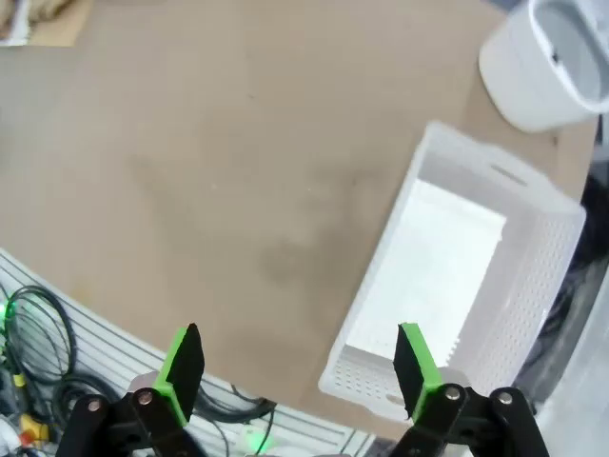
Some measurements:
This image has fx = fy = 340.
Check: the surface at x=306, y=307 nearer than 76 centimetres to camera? Yep.
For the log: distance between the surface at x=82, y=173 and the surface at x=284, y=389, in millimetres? Around 399 millimetres.
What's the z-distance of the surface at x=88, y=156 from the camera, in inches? Around 15.7 inches.
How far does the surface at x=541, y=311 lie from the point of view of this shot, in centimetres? Around 31.4 centimetres.
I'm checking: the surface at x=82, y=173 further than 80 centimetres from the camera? Nope.
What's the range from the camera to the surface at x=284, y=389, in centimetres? Around 41.5 centimetres.
